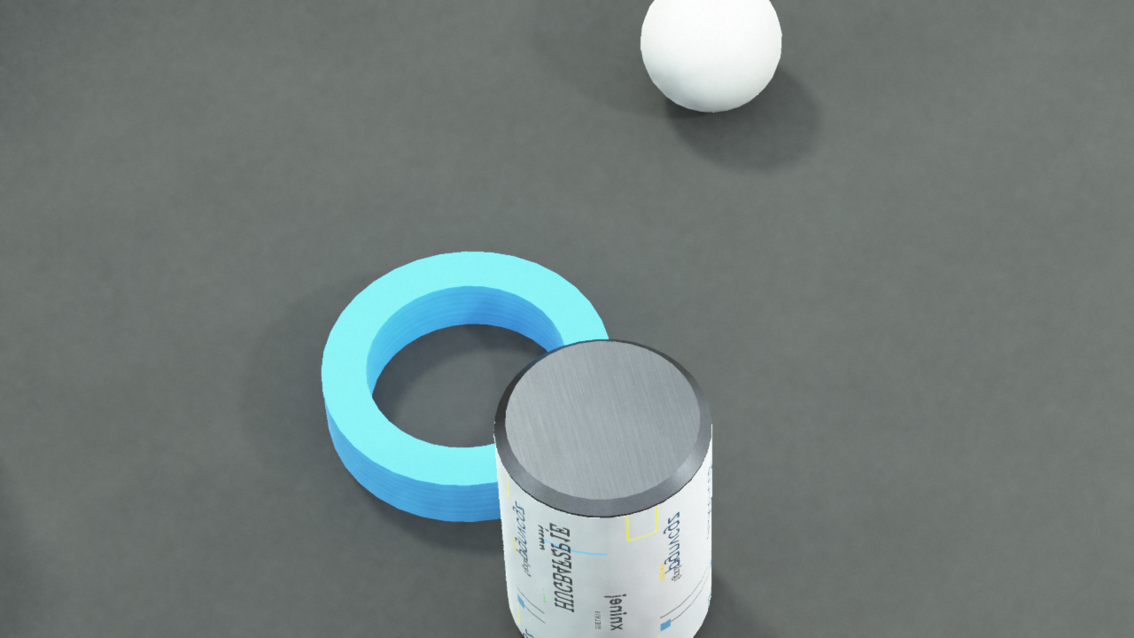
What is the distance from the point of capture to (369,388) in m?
1.25

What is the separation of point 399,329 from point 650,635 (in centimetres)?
17.6

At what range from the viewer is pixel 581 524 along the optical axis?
43.25 inches

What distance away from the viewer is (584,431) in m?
1.11

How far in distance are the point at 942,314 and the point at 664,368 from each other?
187 mm

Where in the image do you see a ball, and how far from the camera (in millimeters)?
(710, 50), 1297 millimeters

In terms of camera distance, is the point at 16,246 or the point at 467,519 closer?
the point at 467,519

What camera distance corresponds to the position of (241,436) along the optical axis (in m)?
1.25

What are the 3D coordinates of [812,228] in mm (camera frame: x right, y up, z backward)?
(97, 36, -1301)

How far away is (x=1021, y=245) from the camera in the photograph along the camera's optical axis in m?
1.29

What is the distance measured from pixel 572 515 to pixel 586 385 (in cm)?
5.0

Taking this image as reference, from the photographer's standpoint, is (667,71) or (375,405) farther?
(667,71)

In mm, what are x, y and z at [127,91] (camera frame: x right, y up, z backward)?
(-182, 94, -1357)

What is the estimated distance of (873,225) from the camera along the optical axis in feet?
4.27

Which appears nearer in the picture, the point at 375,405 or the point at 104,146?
the point at 375,405

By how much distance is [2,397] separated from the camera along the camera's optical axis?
126.4 centimetres

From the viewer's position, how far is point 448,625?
1194mm

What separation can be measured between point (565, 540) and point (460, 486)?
0.10m
